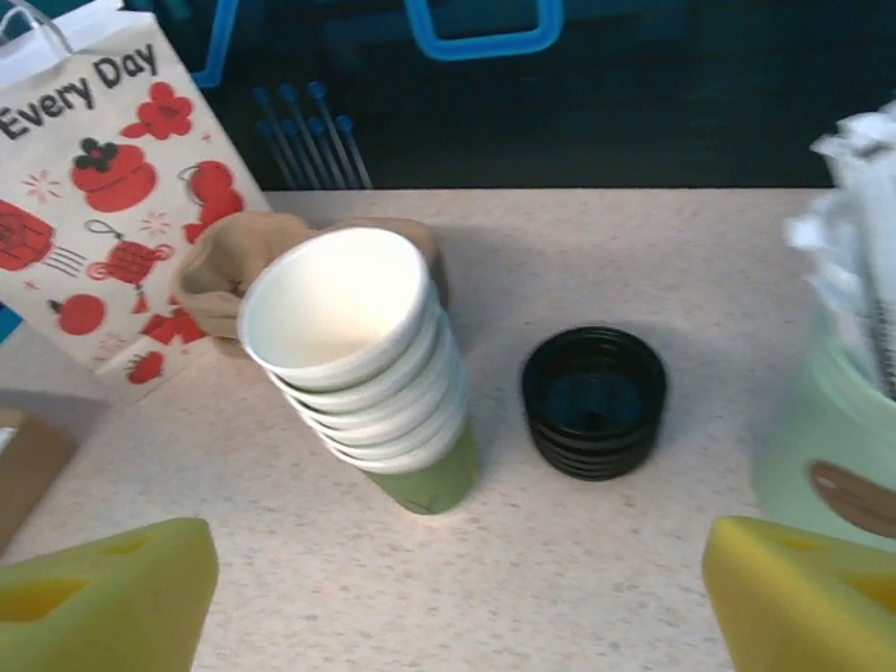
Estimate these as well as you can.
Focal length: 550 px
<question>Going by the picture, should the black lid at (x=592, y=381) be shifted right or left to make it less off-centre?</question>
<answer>left</answer>
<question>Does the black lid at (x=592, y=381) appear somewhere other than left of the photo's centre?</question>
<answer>yes</answer>
